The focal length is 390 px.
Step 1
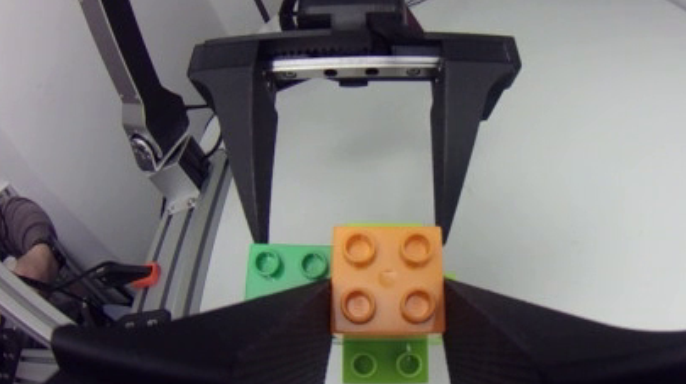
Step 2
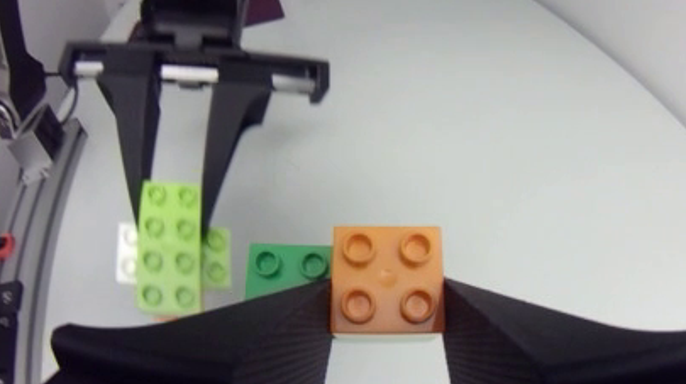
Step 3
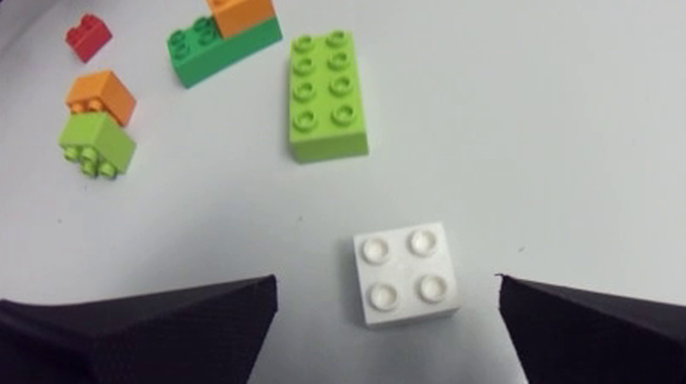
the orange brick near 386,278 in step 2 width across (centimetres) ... 3.2
